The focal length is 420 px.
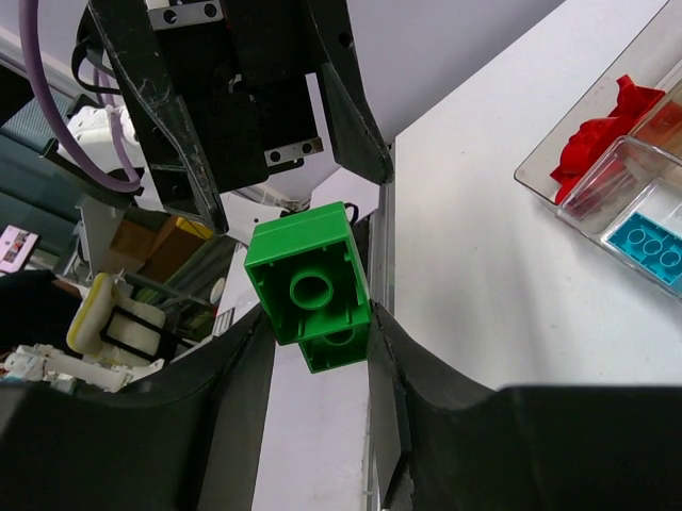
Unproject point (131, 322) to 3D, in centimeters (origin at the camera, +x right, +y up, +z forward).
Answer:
(-108.0, -31.1, 213.6)

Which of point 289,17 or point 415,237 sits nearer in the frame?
point 289,17

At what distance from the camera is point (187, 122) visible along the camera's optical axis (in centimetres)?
17.8

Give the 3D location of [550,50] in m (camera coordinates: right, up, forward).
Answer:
(0.276, 0.279, 0.545)

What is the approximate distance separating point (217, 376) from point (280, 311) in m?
0.06

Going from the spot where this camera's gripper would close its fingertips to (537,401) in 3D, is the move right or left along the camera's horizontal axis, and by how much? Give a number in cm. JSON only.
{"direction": "right", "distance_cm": 2.2}

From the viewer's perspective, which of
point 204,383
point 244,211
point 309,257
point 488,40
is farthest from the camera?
point 488,40

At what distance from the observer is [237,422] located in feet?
0.28

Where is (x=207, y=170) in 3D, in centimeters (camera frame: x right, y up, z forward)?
(-5.5, 3.7, 16.9)

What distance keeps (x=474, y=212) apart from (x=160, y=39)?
16.36 inches

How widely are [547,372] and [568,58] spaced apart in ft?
1.29

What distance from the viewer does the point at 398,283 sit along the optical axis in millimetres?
587

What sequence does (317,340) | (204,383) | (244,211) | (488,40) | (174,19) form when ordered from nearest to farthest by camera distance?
(204,383)
(317,340)
(174,19)
(244,211)
(488,40)

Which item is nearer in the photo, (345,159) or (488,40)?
(345,159)

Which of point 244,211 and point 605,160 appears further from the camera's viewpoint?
point 244,211

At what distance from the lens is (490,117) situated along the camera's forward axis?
583mm

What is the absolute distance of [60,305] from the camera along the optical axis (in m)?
2.10

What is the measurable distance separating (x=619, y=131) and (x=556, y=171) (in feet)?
0.21

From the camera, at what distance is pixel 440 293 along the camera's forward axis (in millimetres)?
513

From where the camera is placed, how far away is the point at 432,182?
2.053 ft

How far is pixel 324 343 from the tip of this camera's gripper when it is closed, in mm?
15

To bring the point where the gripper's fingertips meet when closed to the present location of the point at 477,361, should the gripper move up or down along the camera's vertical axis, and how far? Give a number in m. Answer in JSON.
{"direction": "down", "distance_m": 0.086}

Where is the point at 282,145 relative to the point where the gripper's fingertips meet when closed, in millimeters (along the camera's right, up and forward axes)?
(-28, 85, 97)

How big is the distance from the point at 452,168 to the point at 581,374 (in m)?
0.34

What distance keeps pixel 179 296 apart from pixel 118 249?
141.3 cm

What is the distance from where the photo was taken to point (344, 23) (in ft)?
0.68

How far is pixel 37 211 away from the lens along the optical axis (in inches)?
144.16
